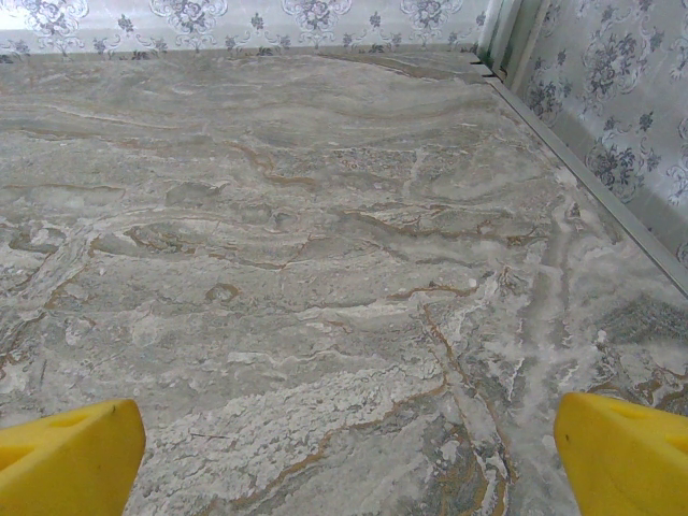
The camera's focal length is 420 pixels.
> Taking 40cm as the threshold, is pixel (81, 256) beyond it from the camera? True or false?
false
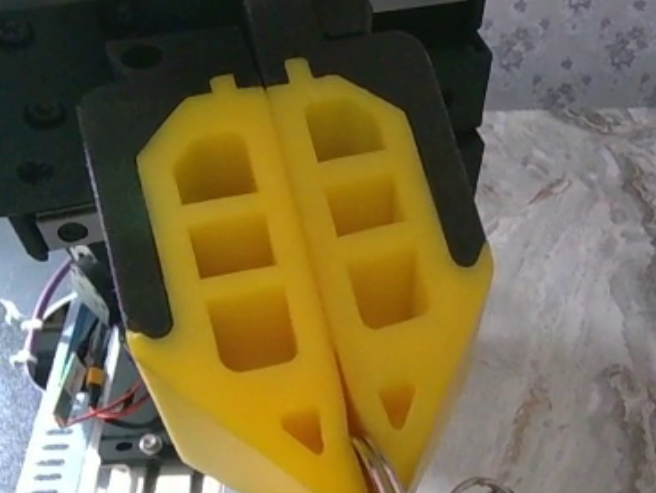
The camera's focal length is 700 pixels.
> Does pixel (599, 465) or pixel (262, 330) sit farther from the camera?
pixel (599, 465)
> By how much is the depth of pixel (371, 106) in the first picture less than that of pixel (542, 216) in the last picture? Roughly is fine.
26cm
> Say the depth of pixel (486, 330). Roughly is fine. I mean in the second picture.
roughly 51cm
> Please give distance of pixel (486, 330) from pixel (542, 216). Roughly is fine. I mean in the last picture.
roughly 13cm
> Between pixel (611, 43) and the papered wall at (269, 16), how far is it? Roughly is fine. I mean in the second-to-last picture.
roughly 30cm
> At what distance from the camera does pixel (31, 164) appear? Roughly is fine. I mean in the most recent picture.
roughly 13cm
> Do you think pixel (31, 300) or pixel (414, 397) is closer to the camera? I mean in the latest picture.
pixel (414, 397)
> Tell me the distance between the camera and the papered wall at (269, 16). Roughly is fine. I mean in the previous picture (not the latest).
roughly 39cm
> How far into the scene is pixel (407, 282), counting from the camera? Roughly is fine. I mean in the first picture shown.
roughly 21cm
